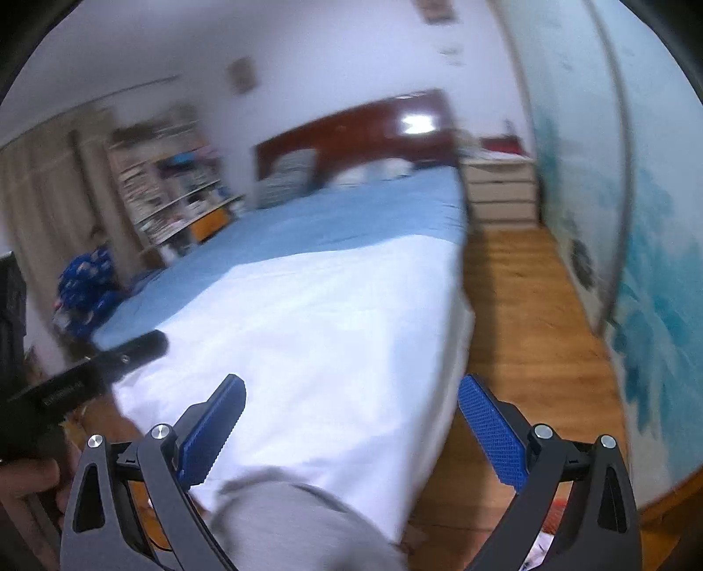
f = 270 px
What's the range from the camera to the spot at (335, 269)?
58.1 centimeters.
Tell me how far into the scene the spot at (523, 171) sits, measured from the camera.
That's 139.8 centimeters.
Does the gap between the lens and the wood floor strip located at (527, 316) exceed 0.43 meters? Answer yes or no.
yes
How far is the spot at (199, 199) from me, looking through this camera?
It's about 236.2 centimeters away.
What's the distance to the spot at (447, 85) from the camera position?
Around 143.4 centimeters.
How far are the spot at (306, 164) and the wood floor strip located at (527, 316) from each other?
I'd say 196.0 centimeters.
